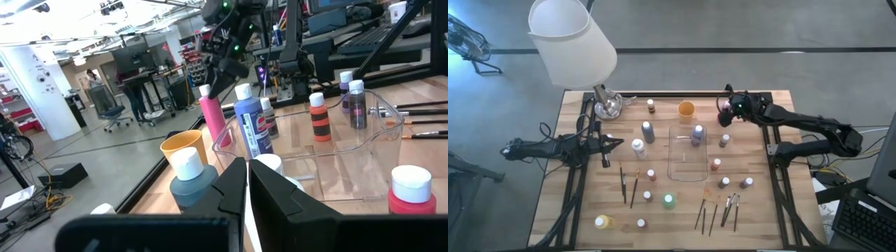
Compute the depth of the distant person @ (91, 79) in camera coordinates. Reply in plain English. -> It's 4.30 m away.
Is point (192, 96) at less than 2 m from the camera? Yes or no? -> No.
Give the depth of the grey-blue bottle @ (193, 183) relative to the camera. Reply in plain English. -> The camera is 0.22 m from the grey-blue bottle @ (193, 183).
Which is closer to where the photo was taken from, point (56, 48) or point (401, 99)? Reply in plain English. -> Point (401, 99) is in front.
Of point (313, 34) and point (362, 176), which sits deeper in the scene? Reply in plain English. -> Point (313, 34) is deeper.
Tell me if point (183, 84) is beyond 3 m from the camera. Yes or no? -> Yes.
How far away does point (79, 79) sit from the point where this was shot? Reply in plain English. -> Point (79, 79) sits about 4.39 m away.
